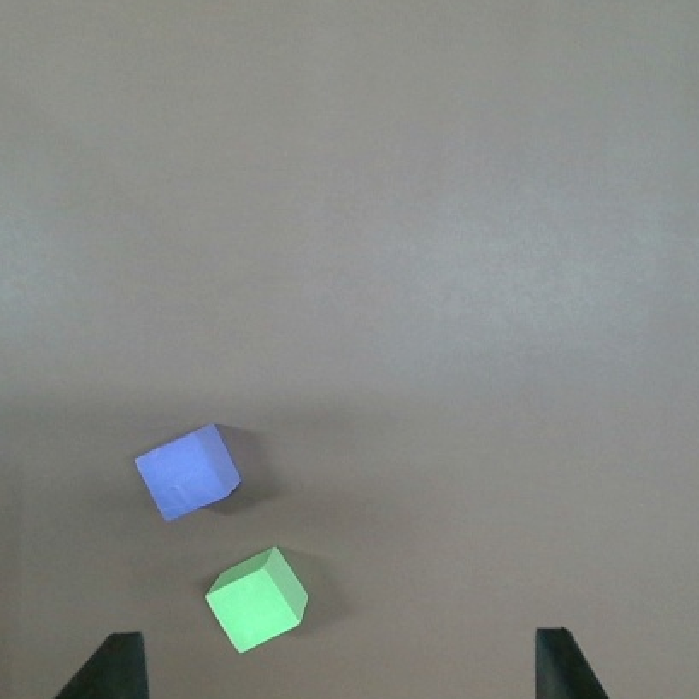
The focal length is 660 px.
How wide does the hand have to open to take the purple block at (190,472)?
=> 7.2 centimeters
camera to the green cube distance pls
=> 56.1 centimeters
What is the true 3D distance from the green cube at (258,599) to the purple block at (190,472)?
=> 12.2 centimeters
How far from the camera would you say the purple block at (190,472) is?
=> 55.2 centimeters
